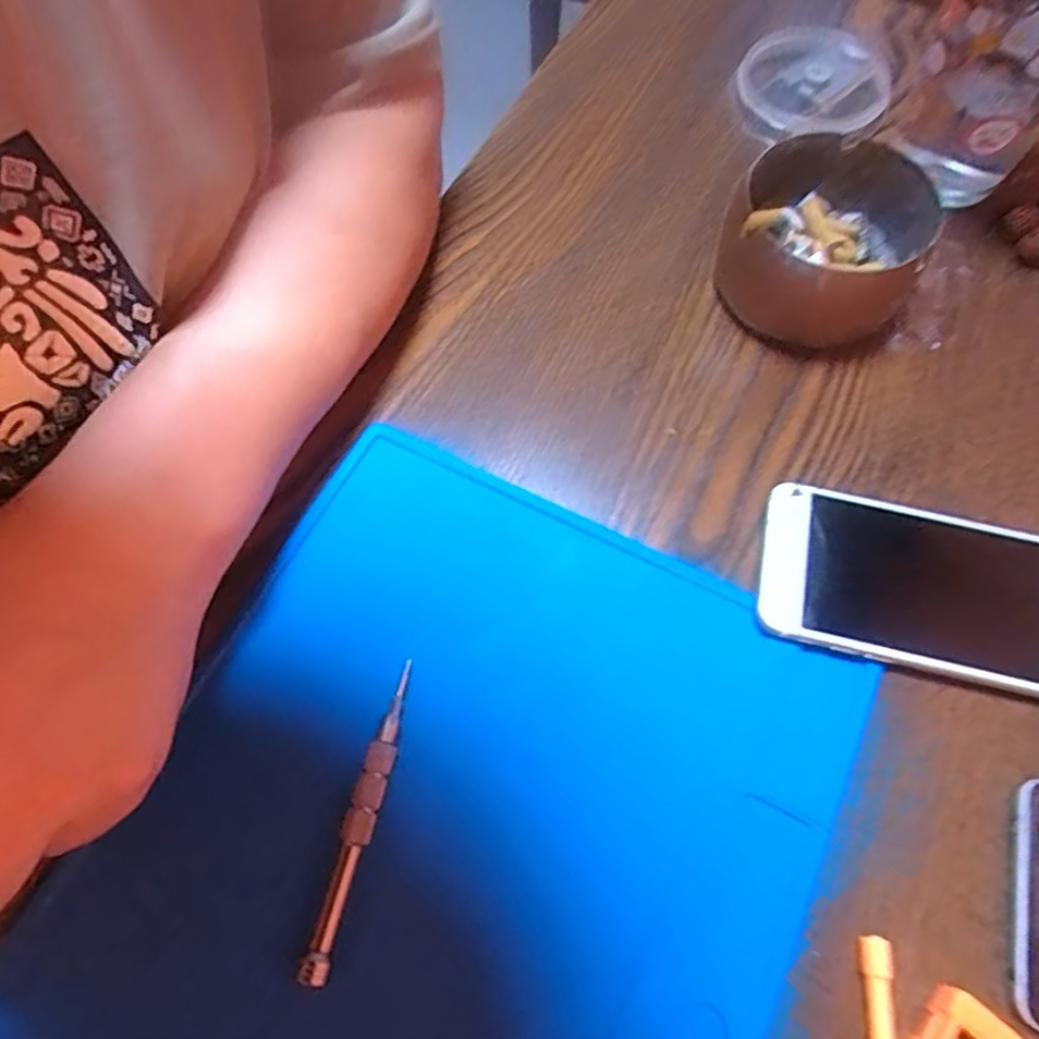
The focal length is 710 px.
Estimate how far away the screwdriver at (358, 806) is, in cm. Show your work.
Opposite edges: (410, 661), (308, 987)
Actual size across the line of sight ≈ 11.9 cm
Apparent size = √((410 - 308)² + (987 - 661)²) = 342 px
Distance = focal length × actual size / apparent size = 710 × 11.9 / 342 = 24.7 cm
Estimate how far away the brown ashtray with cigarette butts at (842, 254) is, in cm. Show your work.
Opposite edges: (719, 241), (936, 241)
Actual size across the line of sight ≈ 10.1 cm
Apparent size = 936 - 719 = 217 px
Distance = focal length × actual size / apparent size = 710 × 10.1 / 217 = 33.0 cm
